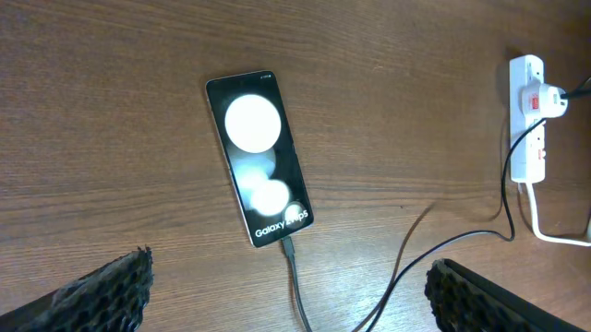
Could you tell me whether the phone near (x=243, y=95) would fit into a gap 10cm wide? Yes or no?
Yes
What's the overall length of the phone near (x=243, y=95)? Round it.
Around 16cm
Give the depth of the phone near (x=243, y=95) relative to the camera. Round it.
Around 29cm
